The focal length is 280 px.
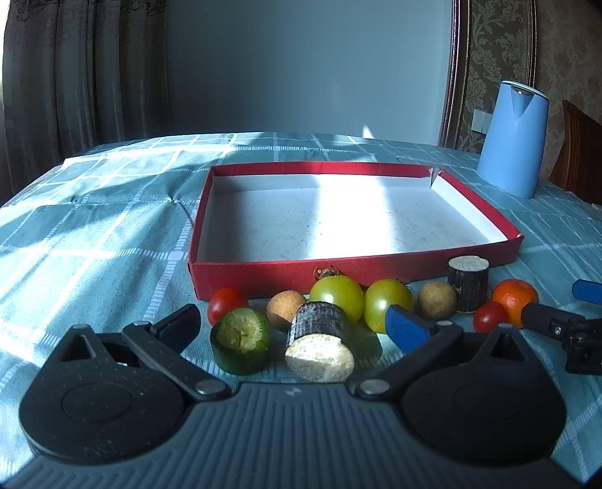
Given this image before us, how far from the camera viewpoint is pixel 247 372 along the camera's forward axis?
0.133 m

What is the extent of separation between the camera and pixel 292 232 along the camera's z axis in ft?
0.858

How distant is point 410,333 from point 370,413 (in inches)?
2.63

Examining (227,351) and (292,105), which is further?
(292,105)

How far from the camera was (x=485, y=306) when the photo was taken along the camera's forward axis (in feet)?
0.529

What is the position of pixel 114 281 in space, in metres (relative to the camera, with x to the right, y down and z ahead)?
(-0.140, 0.033, 0.186)

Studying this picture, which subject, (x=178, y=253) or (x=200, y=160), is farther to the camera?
(x=200, y=160)

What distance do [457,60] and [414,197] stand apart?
83.8 cm

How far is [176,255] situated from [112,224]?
106mm

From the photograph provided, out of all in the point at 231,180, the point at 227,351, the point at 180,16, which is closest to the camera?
the point at 227,351

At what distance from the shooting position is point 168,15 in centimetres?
89.6

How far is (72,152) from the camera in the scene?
658 mm

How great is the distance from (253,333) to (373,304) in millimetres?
75

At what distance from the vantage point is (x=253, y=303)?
186mm

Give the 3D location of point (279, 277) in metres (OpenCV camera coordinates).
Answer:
(-0.009, 0.025, 0.180)

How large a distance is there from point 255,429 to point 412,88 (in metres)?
1.190

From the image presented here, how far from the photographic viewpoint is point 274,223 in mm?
273

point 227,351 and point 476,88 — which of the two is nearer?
point 227,351

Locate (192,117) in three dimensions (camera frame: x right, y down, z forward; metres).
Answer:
(-0.468, -0.561, 1.161)

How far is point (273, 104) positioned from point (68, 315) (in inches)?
44.08

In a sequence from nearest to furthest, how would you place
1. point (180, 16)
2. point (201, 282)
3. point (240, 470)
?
point (240, 470) < point (201, 282) < point (180, 16)

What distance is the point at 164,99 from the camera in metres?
1.104

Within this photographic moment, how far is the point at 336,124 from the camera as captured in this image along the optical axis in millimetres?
1081
